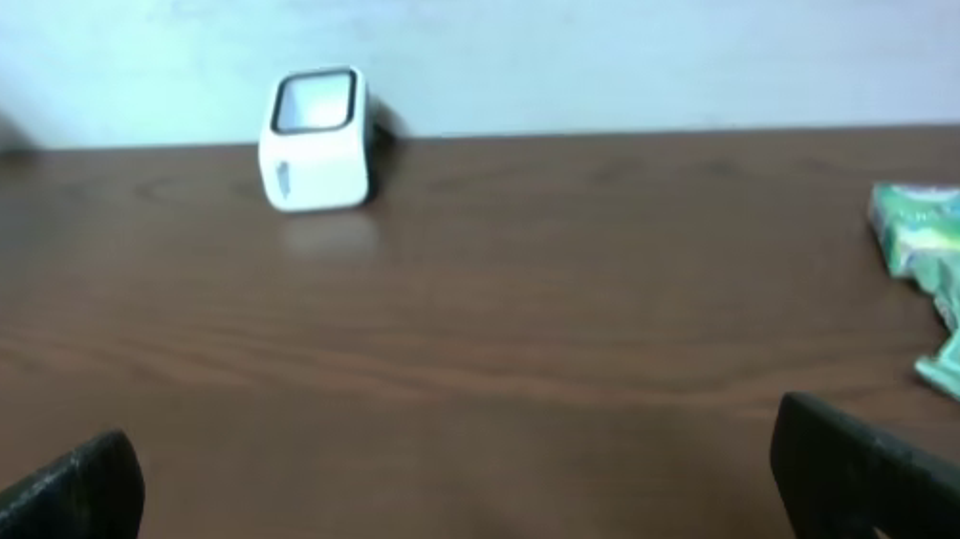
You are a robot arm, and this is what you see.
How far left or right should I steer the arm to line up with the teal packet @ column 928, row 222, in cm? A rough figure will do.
29 right
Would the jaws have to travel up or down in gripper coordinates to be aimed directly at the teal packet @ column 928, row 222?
down
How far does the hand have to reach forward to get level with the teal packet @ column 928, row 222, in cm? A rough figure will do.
27
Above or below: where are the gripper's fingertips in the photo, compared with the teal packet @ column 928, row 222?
below
